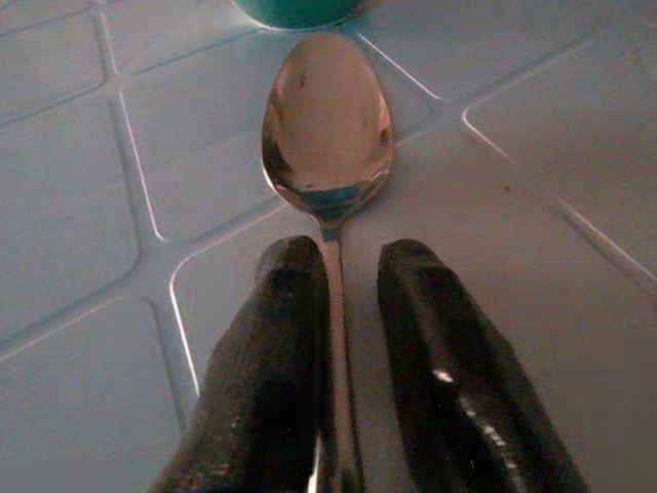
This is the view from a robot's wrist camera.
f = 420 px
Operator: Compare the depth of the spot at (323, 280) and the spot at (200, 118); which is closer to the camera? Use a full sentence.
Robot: Between the spot at (323, 280) and the spot at (200, 118), the one more in the foreground is the spot at (323, 280).
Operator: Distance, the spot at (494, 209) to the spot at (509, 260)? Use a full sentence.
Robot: From the spot at (494, 209) to the spot at (509, 260) it is 1.7 cm.
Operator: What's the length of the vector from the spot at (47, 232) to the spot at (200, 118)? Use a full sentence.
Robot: The spot at (47, 232) and the spot at (200, 118) sit about 6.3 cm from each other.
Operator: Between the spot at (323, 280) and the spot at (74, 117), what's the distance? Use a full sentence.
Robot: The segment joining the spot at (323, 280) and the spot at (74, 117) has a length of 13.4 cm.
